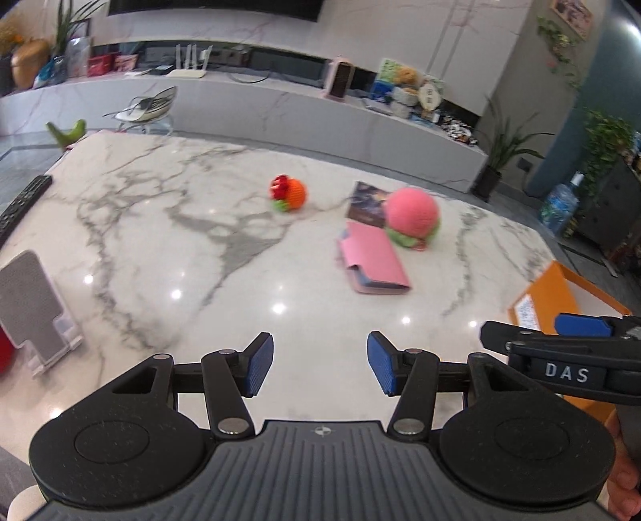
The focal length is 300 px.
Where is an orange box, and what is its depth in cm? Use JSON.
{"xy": [559, 290], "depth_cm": 28.9}
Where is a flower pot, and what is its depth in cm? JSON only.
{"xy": [488, 180], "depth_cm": 164.3}
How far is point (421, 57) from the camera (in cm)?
128.9
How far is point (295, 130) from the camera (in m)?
1.36
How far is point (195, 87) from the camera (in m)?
1.14
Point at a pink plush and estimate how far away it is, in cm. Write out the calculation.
Position in the image: (410, 209)
Endpoints: (384, 203), (439, 220)
Size in pixels = √((439 - 384)² + (220 - 203)²) = 58 px
Real size ≈ 8.2 cm
Depth = focal length × real size / size in pixels = 300 × 8.2 / 58 = 42.4 cm
